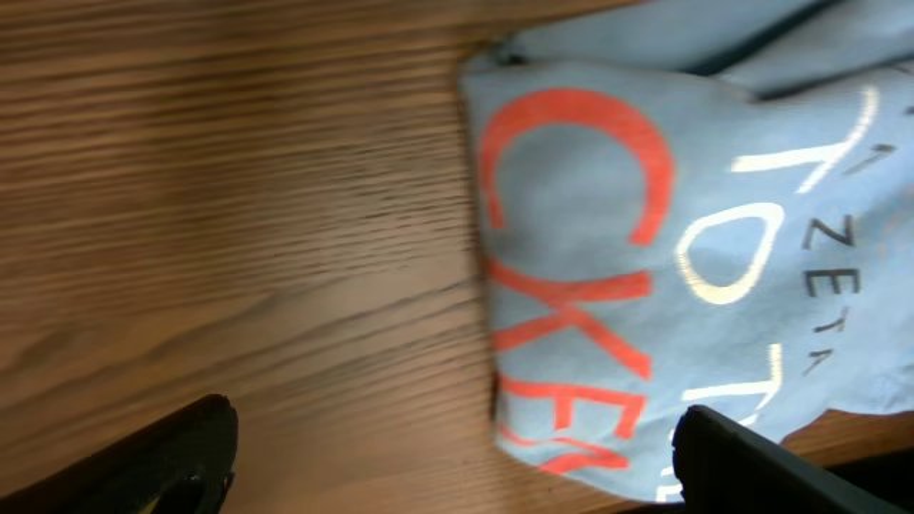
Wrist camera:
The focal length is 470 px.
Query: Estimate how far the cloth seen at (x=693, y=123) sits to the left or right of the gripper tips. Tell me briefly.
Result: Best guess: 5.5 cm to the right.
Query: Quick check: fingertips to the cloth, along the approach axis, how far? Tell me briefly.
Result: It's 3.8 cm.
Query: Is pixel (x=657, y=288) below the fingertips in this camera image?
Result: No.
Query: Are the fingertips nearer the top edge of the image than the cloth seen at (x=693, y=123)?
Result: No.
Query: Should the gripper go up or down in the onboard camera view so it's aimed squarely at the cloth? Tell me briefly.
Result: Shift up.
